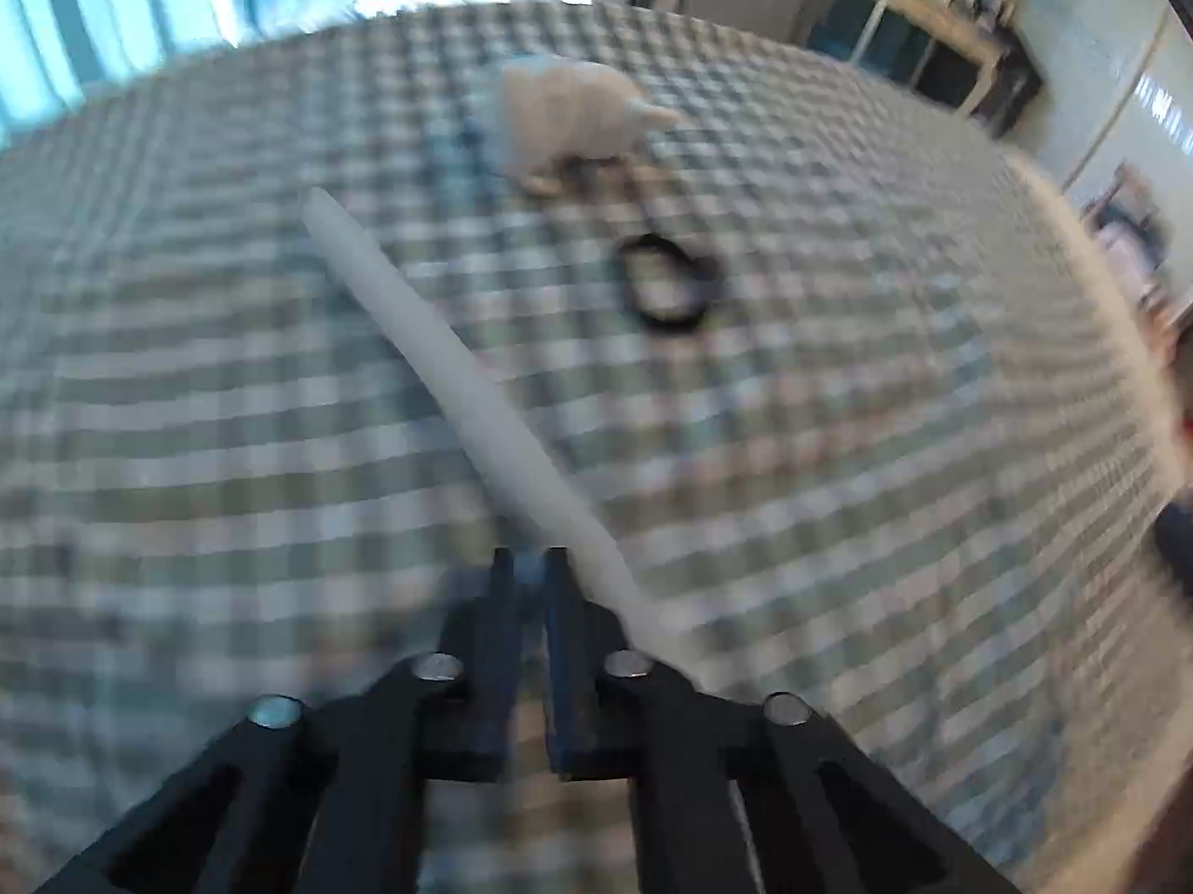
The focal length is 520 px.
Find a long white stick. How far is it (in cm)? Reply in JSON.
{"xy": [441, 377], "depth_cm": 12.3}
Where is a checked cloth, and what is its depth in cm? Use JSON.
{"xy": [204, 445], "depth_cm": 12.2}
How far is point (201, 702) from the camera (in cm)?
9.7
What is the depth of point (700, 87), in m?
0.20
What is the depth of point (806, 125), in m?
0.20
